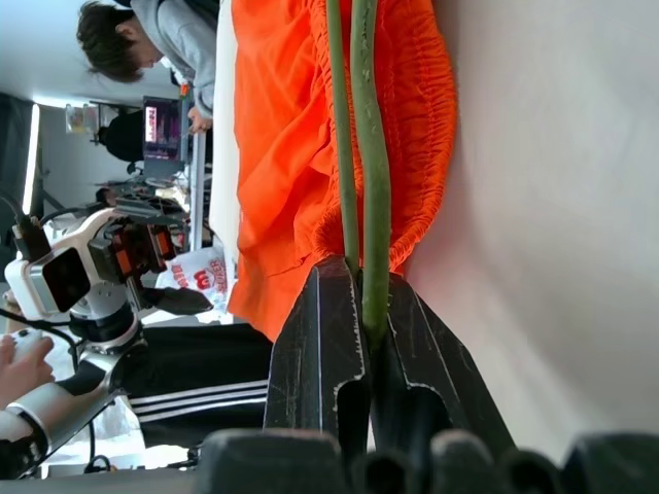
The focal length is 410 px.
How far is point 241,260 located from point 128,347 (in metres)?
0.18

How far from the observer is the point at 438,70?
0.465 ft

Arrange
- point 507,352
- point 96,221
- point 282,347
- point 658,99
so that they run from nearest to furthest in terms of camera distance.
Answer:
point 282,347 < point 658,99 < point 507,352 < point 96,221

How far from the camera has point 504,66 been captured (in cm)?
13.0

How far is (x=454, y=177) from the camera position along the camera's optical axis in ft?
0.50

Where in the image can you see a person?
[144, 41]

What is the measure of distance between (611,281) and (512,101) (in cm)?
6.2

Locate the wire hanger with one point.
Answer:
(368, 155)

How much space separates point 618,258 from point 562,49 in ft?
0.19

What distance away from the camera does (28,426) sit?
1.190 feet

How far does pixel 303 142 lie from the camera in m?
0.19

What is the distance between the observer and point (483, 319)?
0.14m

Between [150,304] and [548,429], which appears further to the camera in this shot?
[150,304]

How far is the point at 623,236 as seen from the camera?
0.10 metres

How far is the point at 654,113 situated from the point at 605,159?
0.01 metres

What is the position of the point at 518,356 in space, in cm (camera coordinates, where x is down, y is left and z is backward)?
(3.4, -6.0, -12.5)

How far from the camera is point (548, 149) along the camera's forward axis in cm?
11.6

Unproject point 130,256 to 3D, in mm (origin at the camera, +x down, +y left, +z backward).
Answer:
(8, 148, -311)

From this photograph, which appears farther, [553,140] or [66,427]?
[66,427]
